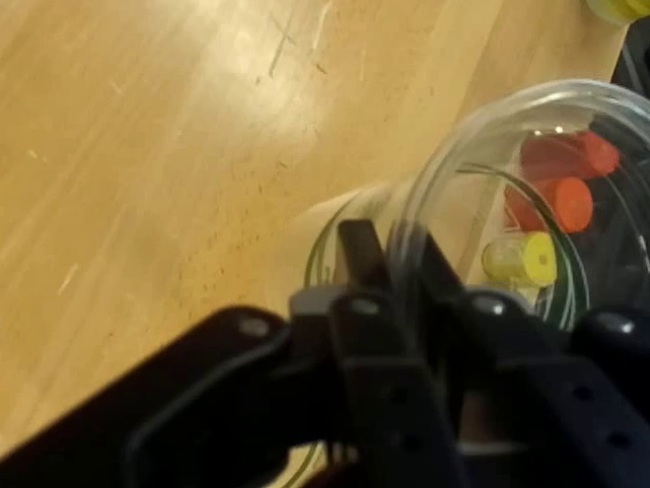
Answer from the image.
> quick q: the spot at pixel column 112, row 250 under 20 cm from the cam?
Nope
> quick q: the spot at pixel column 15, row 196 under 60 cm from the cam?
Yep
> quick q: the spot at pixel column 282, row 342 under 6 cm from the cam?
Nope
